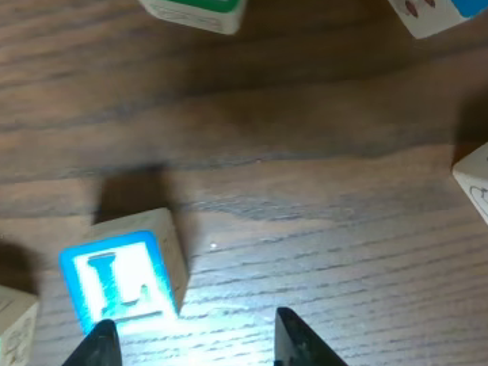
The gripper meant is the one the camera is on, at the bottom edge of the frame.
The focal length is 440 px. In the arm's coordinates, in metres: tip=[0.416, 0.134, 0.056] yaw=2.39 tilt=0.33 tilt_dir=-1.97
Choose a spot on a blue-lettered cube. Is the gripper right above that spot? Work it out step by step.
Blue-lettered cube: pixel (124, 269)
Where the gripper would land: (205, 268)
Offset right in the image: about -0.021 m
Offset up in the image: about 0.008 m
Image right, in the arm's axes = (cos(yaw), sin(yaw)) = (cos(2.39), sin(2.39)) = (-0.731, 0.683)
Image up, in the arm's axes = (-sin(yaw), cos(yaw)) = (-0.683, -0.731)
Move = offset right * image right + offset up * image up = -0.021 * (-0.731, 0.683) + 0.008 * (-0.683, -0.731) = (0.010, -0.020) m
Target = tip + move = (0.416, 0.134) + (0.010, -0.020) = (0.426, 0.114) m
Distance to move = sqrt(0.010^2 + (-0.020)^2) = 0.022 m
Lined up (within 0.02 m)? 0.022 >= 0.02, so no
